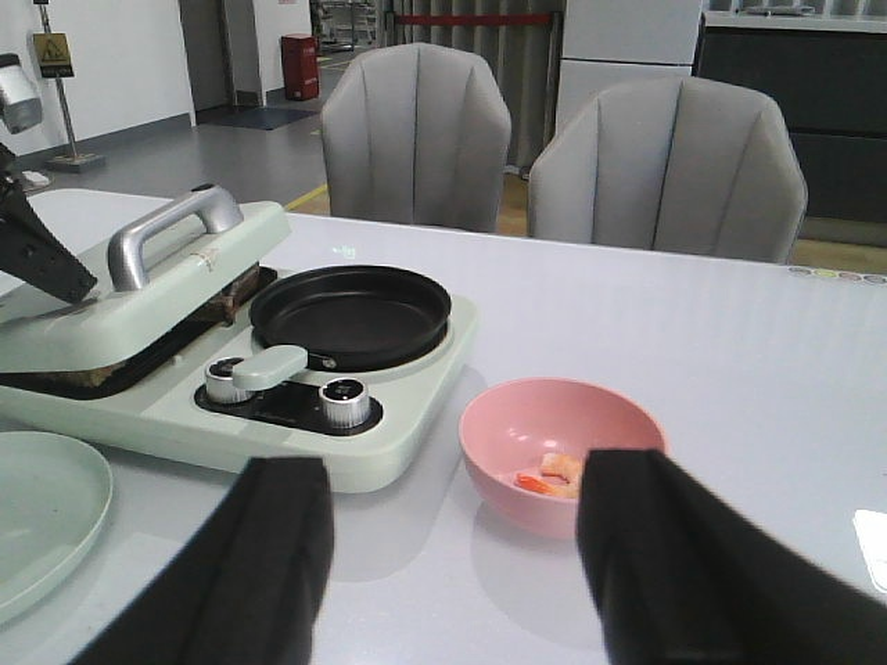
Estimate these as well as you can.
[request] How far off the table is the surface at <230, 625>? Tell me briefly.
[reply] Measured up from the table, the surface at <230, 625> is at 26.0cm.
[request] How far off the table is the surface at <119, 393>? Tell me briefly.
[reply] Measured up from the table, the surface at <119, 393> is at 5.8cm.
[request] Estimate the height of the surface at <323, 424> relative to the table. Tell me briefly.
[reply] The surface at <323, 424> is 6.0cm above the table.
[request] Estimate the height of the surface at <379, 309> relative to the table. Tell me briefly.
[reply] Relative to the table, the height of the surface at <379, 309> is 5.5cm.
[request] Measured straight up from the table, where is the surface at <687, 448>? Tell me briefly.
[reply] Measured up from the table, the surface at <687, 448> is at 0.0cm.
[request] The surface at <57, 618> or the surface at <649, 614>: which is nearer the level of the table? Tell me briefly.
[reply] Of the surface at <57, 618> and the surface at <649, 614>, the surface at <57, 618> is lower.
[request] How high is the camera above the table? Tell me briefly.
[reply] The lens's height over the table is 32.0cm.
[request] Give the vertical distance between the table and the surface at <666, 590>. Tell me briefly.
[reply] The surface at <666, 590> is 25.7cm above the table.
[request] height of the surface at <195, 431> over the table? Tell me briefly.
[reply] Measured up from the table, the surface at <195, 431> is at 5.5cm.
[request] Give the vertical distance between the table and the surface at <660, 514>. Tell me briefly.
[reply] Measured up from the table, the surface at <660, 514> is at 25.7cm.
